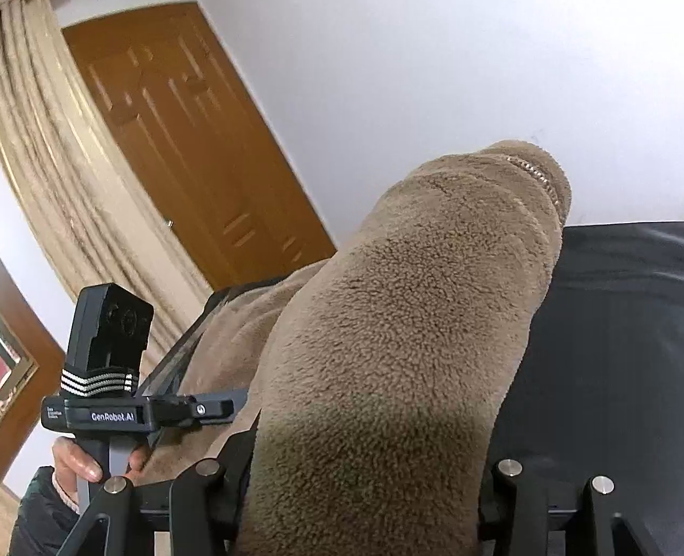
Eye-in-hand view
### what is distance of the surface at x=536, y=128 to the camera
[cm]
105.2cm

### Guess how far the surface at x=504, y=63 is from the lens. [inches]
37.6in

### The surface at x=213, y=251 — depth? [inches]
51.6in

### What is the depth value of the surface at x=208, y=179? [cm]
131.7cm

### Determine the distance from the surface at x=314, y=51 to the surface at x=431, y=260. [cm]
158.9cm

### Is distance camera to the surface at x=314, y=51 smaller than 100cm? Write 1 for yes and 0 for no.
0

